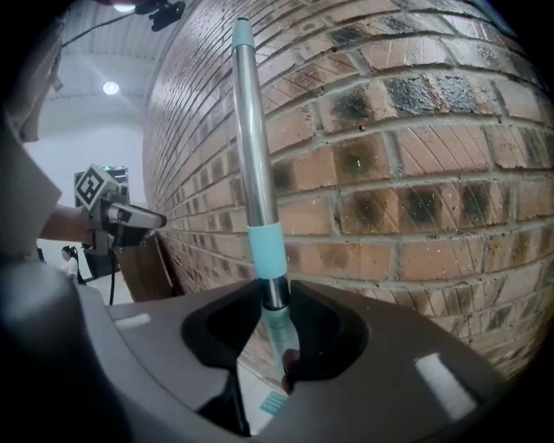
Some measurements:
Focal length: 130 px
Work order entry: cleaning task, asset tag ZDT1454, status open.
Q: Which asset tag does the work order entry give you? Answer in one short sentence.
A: The asset tag is ZDT1454.
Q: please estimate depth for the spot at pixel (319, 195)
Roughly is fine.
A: Roughly 15 centimetres.
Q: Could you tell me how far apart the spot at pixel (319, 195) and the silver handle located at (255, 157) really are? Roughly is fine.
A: Roughly 10 centimetres.
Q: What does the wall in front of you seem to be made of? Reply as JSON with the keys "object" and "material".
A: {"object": "wall", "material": "brick"}
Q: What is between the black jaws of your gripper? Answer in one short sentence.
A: A long, shiny silver pole with teal parts is between the jaws.
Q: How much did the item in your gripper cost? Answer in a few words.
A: Can't tell from the photo.
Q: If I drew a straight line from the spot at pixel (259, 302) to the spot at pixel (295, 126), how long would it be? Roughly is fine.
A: Roughly 20 centimetres.
